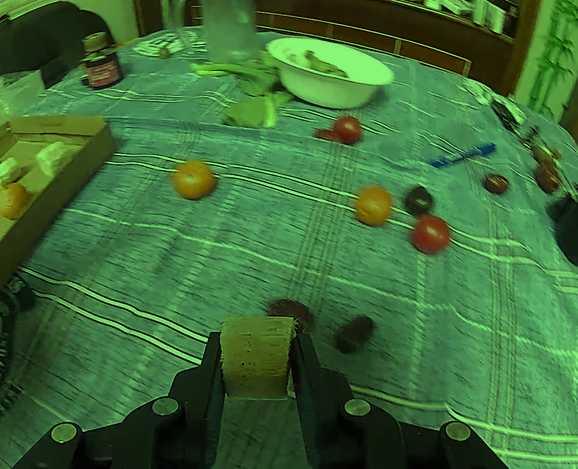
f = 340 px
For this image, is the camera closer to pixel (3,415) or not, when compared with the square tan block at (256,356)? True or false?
false
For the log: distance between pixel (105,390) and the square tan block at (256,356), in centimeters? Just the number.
12.3
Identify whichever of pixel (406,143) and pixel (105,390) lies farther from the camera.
pixel (406,143)
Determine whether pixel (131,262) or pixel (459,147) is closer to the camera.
pixel (131,262)
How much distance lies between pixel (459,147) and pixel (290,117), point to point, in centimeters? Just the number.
20.1
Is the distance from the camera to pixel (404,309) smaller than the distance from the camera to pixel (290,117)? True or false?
true
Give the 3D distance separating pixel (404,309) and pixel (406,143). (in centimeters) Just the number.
19.7
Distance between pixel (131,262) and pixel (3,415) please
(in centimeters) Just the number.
14.7
